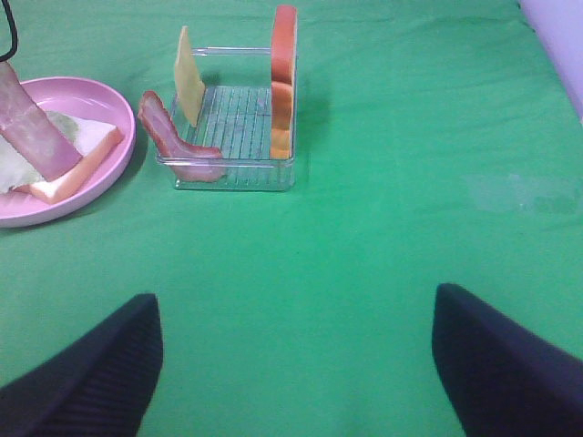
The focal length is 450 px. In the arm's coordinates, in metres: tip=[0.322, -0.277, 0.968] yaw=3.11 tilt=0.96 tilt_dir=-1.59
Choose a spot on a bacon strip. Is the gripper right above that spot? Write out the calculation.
Bacon strip: at (27, 127)
Going straight down, the gripper lands: below the picture
Gap right in the picture ~ -0.239 m
Gap up in the picture ~ 0.257 m
Picture right, in the arm's axes = (cos(yaw), sin(yaw)) = (cos(3.11), sin(3.11)) = (-1.000, 0.032)
Picture up, in the arm's axes = (-sin(yaw), cos(yaw)) = (-0.032, -1.000)
Move = gap right * picture right + gap up * picture up = -0.239 * (-1.000, 0.032) + 0.257 * (-0.032, -1.000) = (0.231, -0.265) m
Target = tip + move = (0.322, -0.277) + (0.231, -0.265) = (0.553, -0.542) m
Distance to move = sqrt(0.231**2 + (-0.265)**2) = 0.352 m
Lined up (within 0.02 m)? 0.352 >= 0.02, so no
